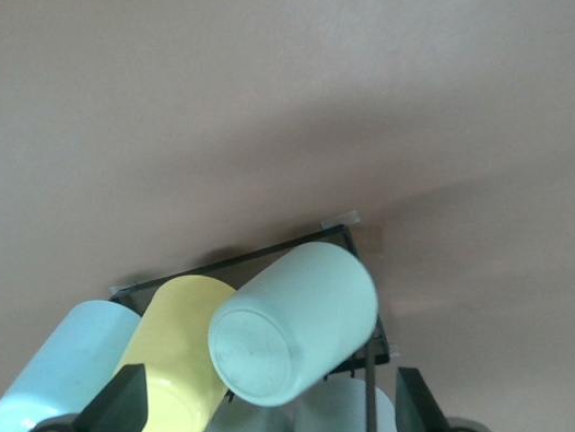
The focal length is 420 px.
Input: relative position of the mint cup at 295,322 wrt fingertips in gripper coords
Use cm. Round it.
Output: Looks like 1 centimetre right, 1 centimetre up and 4 centimetres forward.
